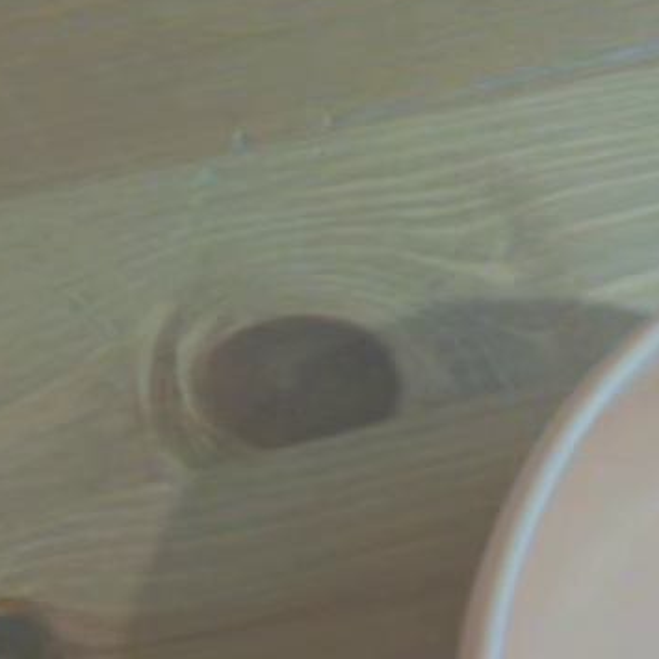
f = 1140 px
What's the grasp width for the dark knot? Reply in plain English. -> The breadth of the dark knot is about 19 millimetres.
The dark knot, length end to end? Reply in plain English. -> The estimate for the length of the dark knot is 31 millimetres.
How far into the scene is the dark knot, counting from the camera? Reply in plain English. -> The range from the camera to the dark knot is 177 millimetres.
